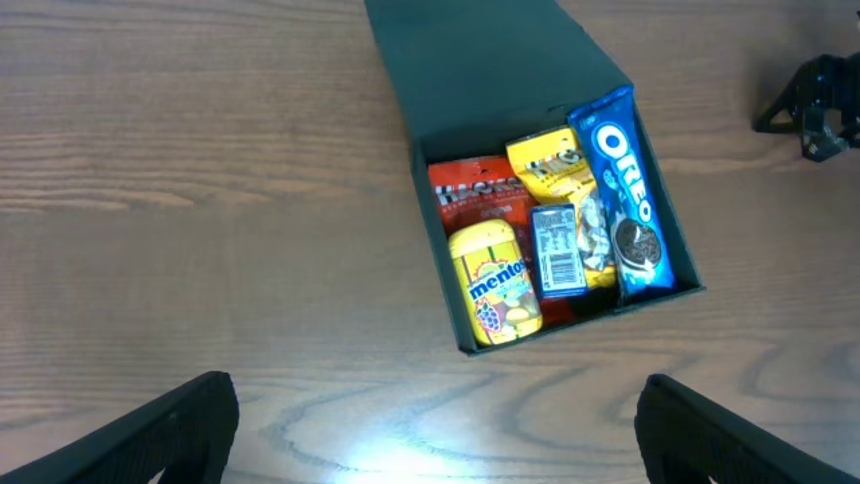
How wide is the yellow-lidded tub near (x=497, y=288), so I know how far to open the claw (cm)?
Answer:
5.2
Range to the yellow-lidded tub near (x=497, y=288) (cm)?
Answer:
32.8
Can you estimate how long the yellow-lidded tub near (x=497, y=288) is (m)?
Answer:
0.091
